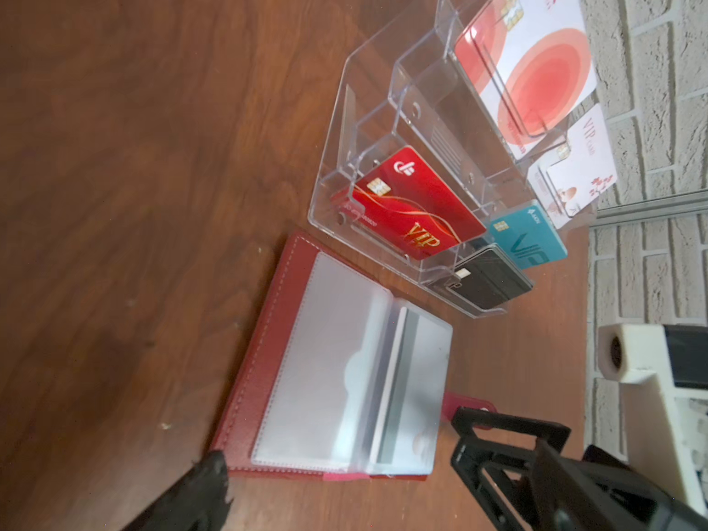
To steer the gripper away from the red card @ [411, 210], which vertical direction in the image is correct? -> down
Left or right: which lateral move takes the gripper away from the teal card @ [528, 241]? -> left
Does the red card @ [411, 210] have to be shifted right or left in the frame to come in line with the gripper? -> left
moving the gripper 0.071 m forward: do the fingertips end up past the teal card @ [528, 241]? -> No.
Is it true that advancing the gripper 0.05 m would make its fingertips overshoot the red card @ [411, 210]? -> No.
